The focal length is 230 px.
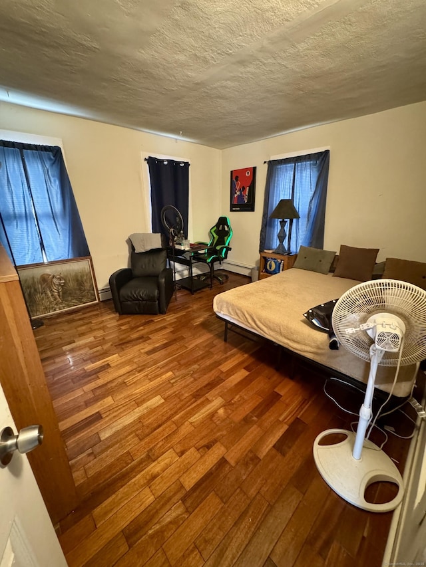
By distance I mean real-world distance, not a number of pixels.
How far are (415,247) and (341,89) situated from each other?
1985 millimetres

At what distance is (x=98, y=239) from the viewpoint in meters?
3.38

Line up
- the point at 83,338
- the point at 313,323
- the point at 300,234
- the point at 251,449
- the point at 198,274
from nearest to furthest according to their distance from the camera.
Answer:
the point at 251,449 → the point at 313,323 → the point at 83,338 → the point at 300,234 → the point at 198,274

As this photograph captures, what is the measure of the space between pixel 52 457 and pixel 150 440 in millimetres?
597

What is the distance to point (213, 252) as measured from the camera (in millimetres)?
4168

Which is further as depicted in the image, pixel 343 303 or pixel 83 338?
pixel 83 338

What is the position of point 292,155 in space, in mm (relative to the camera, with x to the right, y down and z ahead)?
(1268, -2038, 3604)

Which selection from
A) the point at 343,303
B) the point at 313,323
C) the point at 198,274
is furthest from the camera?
the point at 198,274

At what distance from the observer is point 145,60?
1774mm

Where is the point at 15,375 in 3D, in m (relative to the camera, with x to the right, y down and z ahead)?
(-0.76, 0.36, 0.88)

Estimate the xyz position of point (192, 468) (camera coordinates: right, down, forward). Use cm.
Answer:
(-12, 108, 132)

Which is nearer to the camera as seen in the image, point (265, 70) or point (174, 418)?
point (174, 418)

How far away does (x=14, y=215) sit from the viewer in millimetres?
2678

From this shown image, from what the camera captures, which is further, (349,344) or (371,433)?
(371,433)

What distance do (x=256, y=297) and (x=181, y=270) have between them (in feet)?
8.32

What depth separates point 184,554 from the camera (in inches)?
39.4

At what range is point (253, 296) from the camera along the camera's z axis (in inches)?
88.4

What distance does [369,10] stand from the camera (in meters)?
1.35

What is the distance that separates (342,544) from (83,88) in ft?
12.3

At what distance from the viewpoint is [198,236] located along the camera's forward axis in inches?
185

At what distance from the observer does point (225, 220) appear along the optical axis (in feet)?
14.9

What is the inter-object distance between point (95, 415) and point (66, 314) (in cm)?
205

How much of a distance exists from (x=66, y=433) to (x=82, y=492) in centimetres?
43
